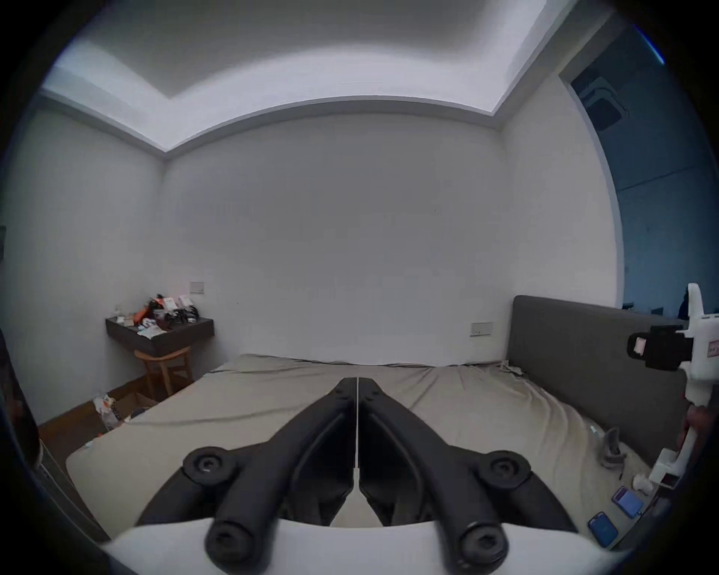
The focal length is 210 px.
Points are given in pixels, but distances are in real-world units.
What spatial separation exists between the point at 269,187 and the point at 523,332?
2023 millimetres

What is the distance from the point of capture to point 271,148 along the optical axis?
132.2cm

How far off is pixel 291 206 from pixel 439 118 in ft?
4.398

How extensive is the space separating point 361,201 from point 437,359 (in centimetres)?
117.6

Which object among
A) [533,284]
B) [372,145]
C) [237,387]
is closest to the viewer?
[237,387]

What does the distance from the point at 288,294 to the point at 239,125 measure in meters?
1.494

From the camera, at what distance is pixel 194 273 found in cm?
140.3

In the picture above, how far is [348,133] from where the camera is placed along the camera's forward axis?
50.76 inches

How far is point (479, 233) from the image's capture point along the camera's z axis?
1.275 meters

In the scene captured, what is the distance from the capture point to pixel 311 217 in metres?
1.336

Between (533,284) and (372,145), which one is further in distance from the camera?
(372,145)

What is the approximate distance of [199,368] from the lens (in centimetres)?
144.2

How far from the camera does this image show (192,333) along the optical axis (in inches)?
46.20

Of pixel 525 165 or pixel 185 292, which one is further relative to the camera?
pixel 185 292

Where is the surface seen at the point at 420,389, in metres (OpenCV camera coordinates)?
(0.328, 0.544, 1.035)

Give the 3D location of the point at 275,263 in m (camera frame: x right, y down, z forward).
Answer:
(-0.572, -0.170, 1.365)

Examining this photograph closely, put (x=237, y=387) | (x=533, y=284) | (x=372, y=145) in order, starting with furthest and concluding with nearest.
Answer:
(x=372, y=145), (x=533, y=284), (x=237, y=387)

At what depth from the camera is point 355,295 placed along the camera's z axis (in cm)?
134.8

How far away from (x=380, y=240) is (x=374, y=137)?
0.787m

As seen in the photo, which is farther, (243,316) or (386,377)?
(243,316)

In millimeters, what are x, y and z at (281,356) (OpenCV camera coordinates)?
(-557, 490, 1404)

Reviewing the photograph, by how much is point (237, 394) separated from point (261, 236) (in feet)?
3.370

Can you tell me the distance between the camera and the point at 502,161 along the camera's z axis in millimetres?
1225
